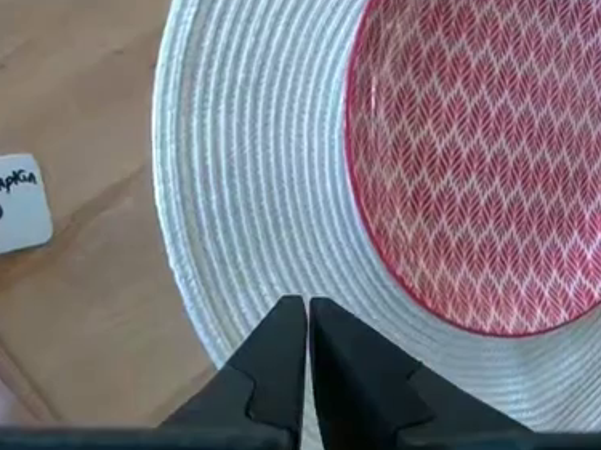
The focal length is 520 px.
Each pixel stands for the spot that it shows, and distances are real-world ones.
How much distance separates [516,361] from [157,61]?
0.820ft

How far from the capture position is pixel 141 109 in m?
0.207

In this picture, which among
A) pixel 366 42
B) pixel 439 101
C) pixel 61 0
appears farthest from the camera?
pixel 439 101

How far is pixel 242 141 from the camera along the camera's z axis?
22.6 cm

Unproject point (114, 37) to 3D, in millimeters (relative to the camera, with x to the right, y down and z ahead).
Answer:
(-74, -75, 200)

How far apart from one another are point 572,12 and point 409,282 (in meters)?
0.175

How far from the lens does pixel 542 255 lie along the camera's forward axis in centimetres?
29.4

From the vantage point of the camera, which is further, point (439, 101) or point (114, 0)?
point (439, 101)

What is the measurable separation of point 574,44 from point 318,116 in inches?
6.25

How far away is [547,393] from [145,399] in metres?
0.235

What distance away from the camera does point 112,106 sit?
0.663 feet

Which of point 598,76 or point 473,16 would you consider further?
point 598,76

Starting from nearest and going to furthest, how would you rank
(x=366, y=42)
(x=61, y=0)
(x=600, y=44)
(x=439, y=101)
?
(x=61, y=0) → (x=366, y=42) → (x=439, y=101) → (x=600, y=44)

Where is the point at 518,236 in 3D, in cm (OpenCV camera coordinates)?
(11.5, 0.6, 28.7)

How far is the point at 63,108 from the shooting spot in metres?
0.194

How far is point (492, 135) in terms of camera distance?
0.275 meters

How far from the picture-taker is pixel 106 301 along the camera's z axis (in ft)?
0.677

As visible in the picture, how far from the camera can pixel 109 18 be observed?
19.9cm

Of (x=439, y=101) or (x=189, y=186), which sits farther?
(x=439, y=101)

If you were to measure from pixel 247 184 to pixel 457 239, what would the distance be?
113 mm

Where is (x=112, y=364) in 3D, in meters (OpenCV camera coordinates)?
(-0.078, 0.058, 0.209)

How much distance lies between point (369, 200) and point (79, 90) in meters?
0.130

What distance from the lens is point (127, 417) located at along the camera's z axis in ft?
0.699
